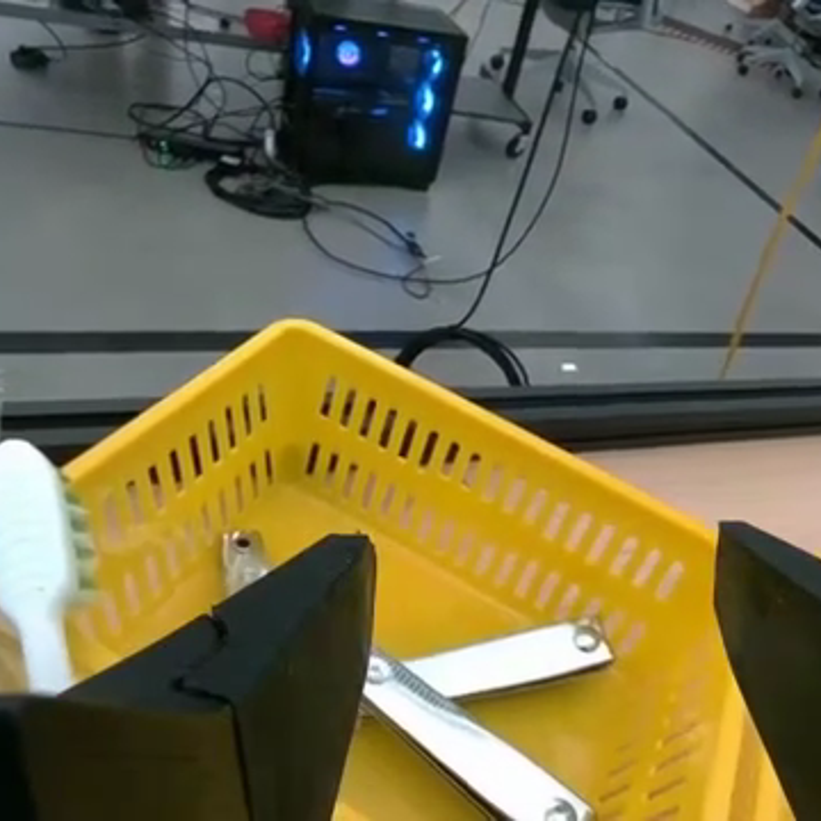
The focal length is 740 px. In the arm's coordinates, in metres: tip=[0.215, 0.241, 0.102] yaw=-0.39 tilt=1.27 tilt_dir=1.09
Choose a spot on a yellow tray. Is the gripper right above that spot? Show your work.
Yellow tray: pixel (309, 445)
Spot straight below the gripper: below the picture
Offset right in the picture ≈ -0.040 m
Offset up in the picture ≈ 0.103 m
Picture right, in the arm's axes = (cos(yaw), sin(yaw)) = (cos(-0.39), sin(-0.39)) = (0.925, -0.380)
Picture up, in the arm's axes = (-sin(yaw), cos(yaw)) = (0.380, 0.925)
Move = offset right × picture right + offset up × picture up = -0.040 × (0.925, -0.380) + 0.103 × (0.380, 0.925) = (0.002, 0.110) m
Target = tip + move = (0.215, 0.241) + (0.002, 0.110) = (0.217, 0.351) m
Length of the move = √(0.002² + 0.110²) = 0.110 m
Lined up (within 0.02 m)? 0.110 ≥ 0.02, so no
